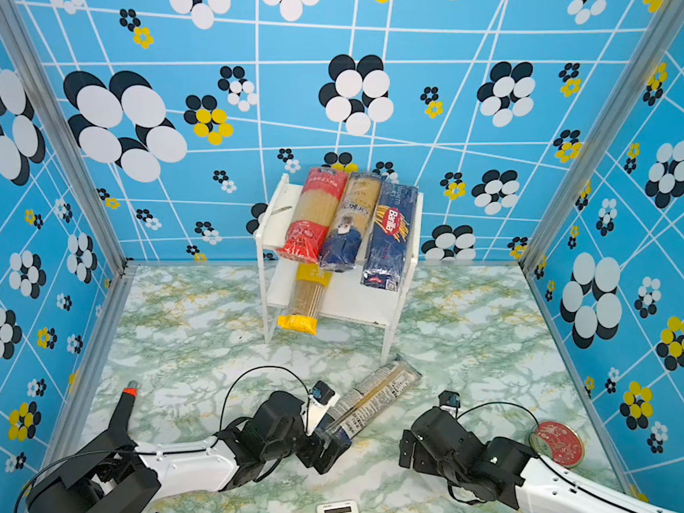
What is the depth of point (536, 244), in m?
1.17
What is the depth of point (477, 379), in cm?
99.3
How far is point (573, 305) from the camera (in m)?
1.05
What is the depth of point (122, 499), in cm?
44.3
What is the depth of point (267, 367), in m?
0.75
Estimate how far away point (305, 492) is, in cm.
83.6
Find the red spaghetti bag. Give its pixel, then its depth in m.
(304, 239), 0.741 m
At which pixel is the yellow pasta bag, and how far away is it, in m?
(313, 282), 0.925 m
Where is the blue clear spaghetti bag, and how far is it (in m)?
(354, 212), 0.808 m
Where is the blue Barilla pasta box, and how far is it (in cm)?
(394, 214), 78.9 cm
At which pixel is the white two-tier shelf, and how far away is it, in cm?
(342, 300), 92.4 cm
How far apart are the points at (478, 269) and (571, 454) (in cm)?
54.2
